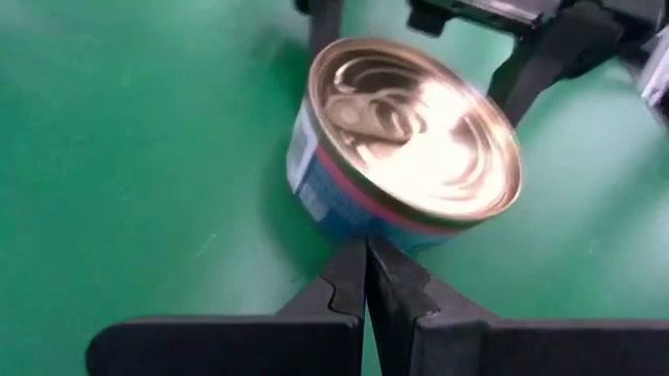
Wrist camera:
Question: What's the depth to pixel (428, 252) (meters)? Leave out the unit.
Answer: 0.147

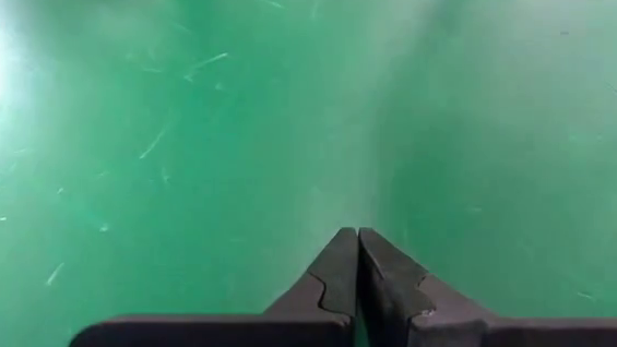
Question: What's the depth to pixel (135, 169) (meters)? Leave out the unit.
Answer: 0.116

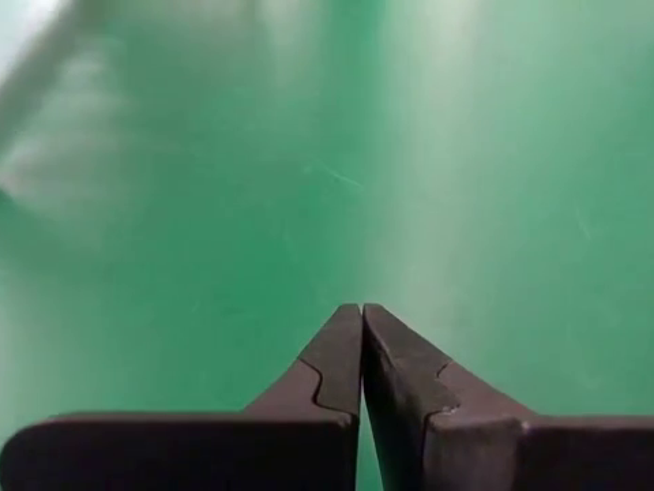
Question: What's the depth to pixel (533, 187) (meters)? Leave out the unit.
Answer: 0.189

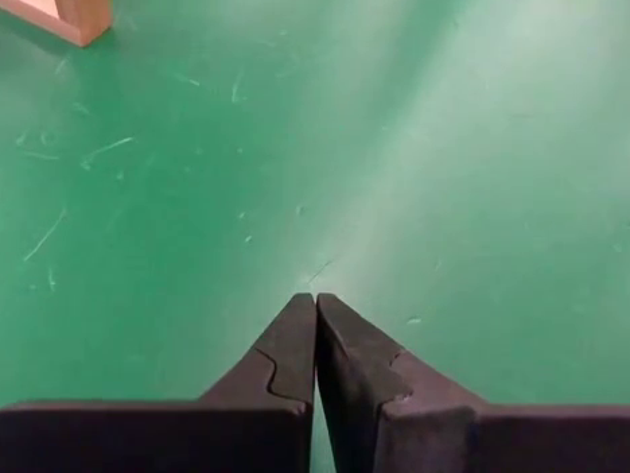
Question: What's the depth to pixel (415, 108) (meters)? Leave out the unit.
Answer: 0.191

